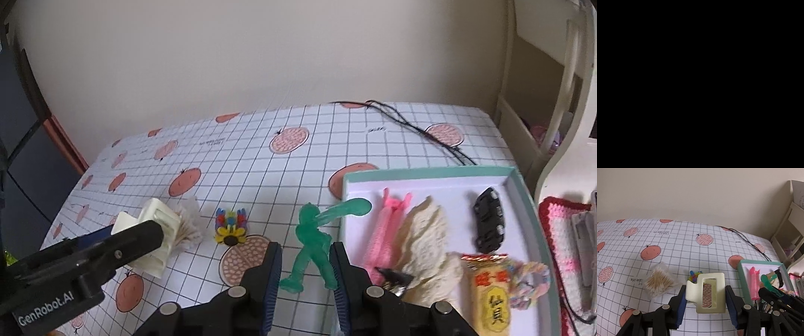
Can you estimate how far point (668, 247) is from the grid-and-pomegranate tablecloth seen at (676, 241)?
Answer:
Roughly 4.0 cm
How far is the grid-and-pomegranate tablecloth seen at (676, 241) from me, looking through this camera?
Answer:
Roughly 35.4 cm
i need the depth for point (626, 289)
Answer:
Roughly 20.3 cm
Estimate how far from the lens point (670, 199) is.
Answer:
Roughly 44.2 cm
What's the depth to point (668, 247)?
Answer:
Roughly 32.8 cm
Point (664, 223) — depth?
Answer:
Roughly 42.6 cm
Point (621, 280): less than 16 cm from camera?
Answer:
Nope
